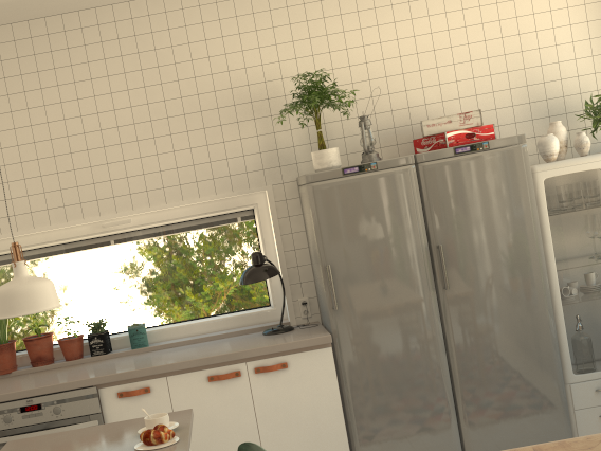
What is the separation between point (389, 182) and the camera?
16.1 ft

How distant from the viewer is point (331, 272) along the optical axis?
4.86 metres

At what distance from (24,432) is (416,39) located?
303 cm

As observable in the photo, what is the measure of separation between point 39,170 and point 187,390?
60.6 inches

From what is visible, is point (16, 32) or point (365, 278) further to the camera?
point (16, 32)

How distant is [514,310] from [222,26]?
7.28 feet

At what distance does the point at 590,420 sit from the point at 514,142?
5.00ft

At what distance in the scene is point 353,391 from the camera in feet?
16.1

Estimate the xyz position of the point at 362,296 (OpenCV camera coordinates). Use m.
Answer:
(0.32, 0.37, 4.90)

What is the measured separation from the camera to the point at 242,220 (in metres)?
5.53

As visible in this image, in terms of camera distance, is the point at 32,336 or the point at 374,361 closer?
the point at 374,361

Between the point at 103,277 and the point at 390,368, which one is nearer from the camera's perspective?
the point at 390,368

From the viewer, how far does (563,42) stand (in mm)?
5497

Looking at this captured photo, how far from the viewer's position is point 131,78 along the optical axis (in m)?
5.29

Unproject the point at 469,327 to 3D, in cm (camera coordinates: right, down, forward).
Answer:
(87, 53, 495)

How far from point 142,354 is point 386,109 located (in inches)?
77.1

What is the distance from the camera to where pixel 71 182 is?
207 inches

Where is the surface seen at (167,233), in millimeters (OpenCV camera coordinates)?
(-782, 46, 5495)

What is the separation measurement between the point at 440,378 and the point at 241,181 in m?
1.55

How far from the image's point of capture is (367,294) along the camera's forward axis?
4.90 meters

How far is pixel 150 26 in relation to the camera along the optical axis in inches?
208
